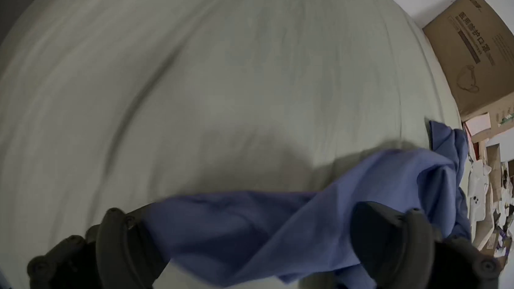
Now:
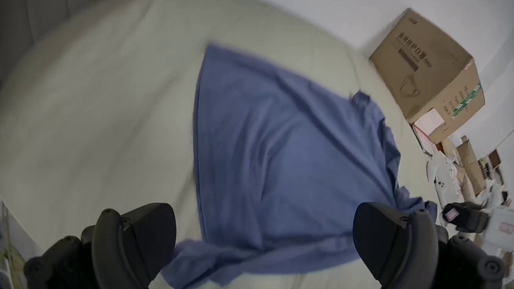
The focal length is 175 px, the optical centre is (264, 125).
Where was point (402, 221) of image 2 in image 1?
on the gripper
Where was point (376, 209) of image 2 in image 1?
on the gripper
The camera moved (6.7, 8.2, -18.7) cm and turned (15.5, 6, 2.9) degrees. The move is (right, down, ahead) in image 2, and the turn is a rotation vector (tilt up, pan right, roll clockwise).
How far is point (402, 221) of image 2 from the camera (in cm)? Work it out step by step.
Match in image 1: it moves with the camera, so can't triangulate
Depth by eye ≈ 5.0 cm
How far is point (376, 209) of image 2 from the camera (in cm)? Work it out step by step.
Match in image 1: it moves with the camera, so can't triangulate
Depth by eye ≈ 6.8 cm
